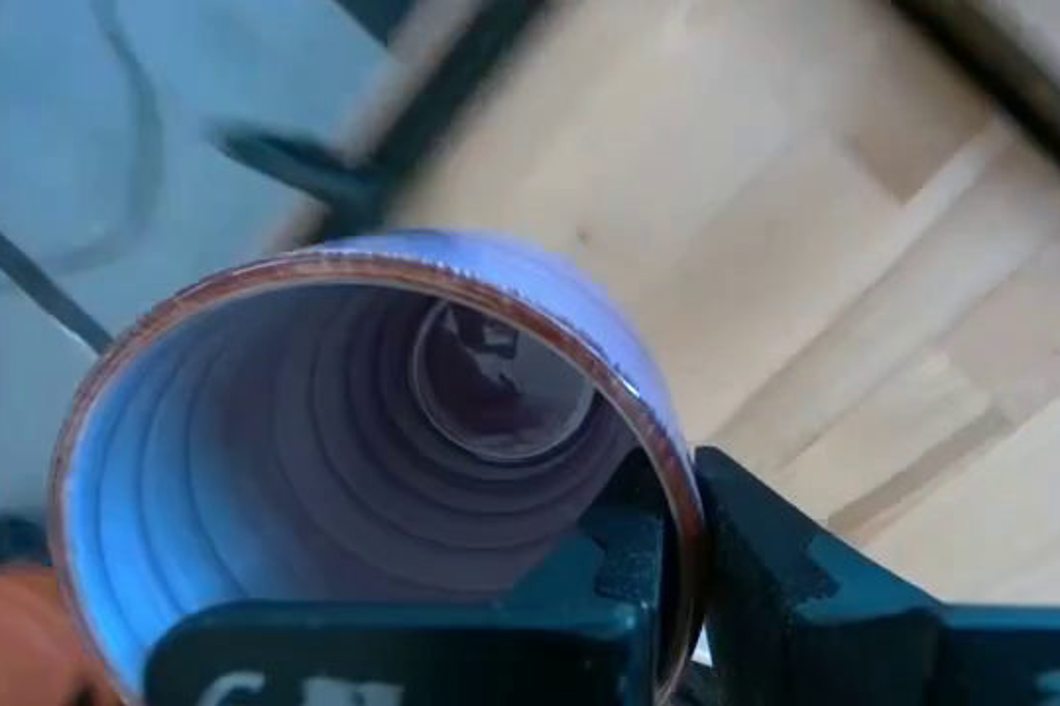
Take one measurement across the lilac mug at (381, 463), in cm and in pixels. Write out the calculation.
Real size ≈ 8.6 cm
Opposite edges: (53, 469), (690, 459)
Size in the image = √((690 - 53)² + (469 - 459)²) = 637 px
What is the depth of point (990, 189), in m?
0.216
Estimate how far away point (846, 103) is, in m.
0.217
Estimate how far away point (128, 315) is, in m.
0.278
